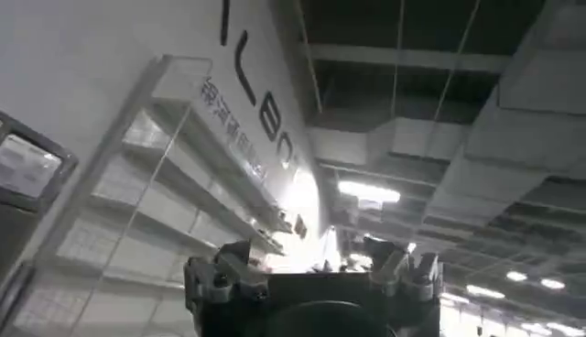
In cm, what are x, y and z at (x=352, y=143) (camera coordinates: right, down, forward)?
(93.8, -52.7, 514.9)

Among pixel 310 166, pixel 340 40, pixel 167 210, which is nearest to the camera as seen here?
pixel 167 210

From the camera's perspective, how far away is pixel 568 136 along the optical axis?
127.92 inches

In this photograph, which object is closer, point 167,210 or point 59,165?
point 59,165

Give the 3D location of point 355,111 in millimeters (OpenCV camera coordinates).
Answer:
(977, -1044, 5020)

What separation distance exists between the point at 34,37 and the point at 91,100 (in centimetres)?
33.9

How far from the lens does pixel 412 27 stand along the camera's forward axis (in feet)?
11.329

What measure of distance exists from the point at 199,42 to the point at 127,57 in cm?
66.5

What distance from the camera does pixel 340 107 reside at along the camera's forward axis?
5126mm

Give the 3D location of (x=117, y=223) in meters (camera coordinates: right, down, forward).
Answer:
(-1.032, 0.284, 1.735)

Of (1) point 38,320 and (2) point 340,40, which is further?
(2) point 340,40

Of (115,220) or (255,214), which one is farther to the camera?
(255,214)

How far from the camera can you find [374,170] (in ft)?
20.156

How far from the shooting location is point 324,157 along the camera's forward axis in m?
6.015

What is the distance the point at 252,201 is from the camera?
11.265 feet

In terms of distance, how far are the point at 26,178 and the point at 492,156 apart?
4.689m

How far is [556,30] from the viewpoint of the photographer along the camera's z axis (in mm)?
2269

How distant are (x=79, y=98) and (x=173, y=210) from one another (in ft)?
3.617

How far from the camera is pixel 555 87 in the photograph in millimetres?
2717

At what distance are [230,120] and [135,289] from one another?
1.587m

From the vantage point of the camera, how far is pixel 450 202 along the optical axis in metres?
5.880

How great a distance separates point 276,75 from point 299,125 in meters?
1.290

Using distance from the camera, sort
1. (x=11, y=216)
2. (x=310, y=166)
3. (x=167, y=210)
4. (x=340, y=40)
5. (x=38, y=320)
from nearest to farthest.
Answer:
1. (x=11, y=216)
2. (x=38, y=320)
3. (x=167, y=210)
4. (x=340, y=40)
5. (x=310, y=166)
